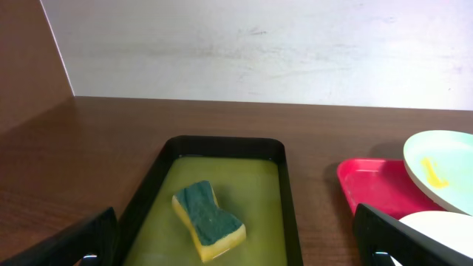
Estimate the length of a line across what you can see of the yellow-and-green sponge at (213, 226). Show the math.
True size ≈ 8.9 cm
Endpoints: (191, 185), (227, 250)
Size in pixels = √((227 - 191)² + (250 - 185)²) = 74 px
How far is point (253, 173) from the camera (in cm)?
37.1
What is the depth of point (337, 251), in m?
0.262
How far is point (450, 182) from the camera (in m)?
0.339
